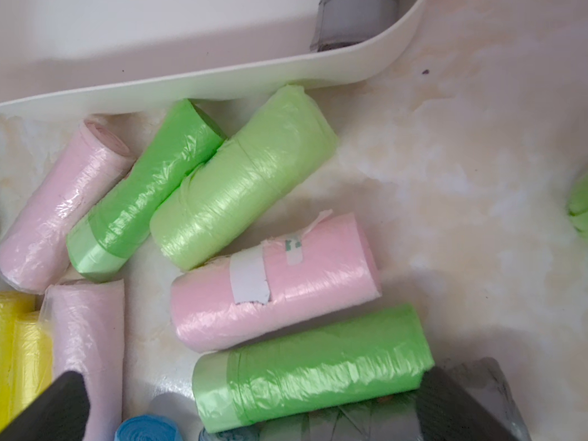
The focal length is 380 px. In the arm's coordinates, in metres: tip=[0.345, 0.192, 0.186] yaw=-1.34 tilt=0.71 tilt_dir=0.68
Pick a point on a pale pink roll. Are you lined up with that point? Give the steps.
Pale pink roll: at (322, 278)
Where the gripper would land if lowered vertically: (326, 310)
Error right in the image ≈ 0.000 m
Error up in the image ≈ 0.017 m
Image right, in the arm's axes = (cos(yaw), sin(yaw)) = (cos(-1.34), sin(-1.34)) = (0.229, -0.973)
Image up, in the arm's axes = (-sin(yaw), cos(yaw)) = (0.973, 0.229)
Move = error right * image right + error up * image up = 0.000 * (0.229, -0.973) + 0.017 * (0.973, 0.229) = (0.017, 0.004) m
Target = tip + move = (0.345, 0.192) + (0.017, 0.004) = (0.362, 0.196) m
Length of the move = sqrt(0.017^2 + 0.004^2) = 0.017 m
Lined up (within 0.02 m)? 0.017 < 0.02, so yes
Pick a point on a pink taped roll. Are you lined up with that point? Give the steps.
Pink taped roll: at (81, 312)
Where the gripper would land if lowered vertically: (326, 310)
Error right in the image ≈ -0.175 m
Error up in the image ≈ -0.012 m
Image right, in the arm's axes = (cos(yaw), sin(yaw)) = (cos(-1.34), sin(-1.34)) = (0.229, -0.973)
Image up, in the arm's axes = (-sin(yaw), cos(yaw)) = (0.973, 0.229)
Move = error right * image right + error up * image up = -0.175 * (0.229, -0.973) + (-0.012) * (0.973, 0.229) = (-0.052, 0.168) m
Target = tip + move = (0.345, 0.192) + (-0.052, 0.168) = (0.293, 0.360) m
Length of the move = sqrt((-0.052)^2 + 0.168^2) = 0.176 m
Lined up (within 0.02 m)? 0.176 >= 0.02, so no
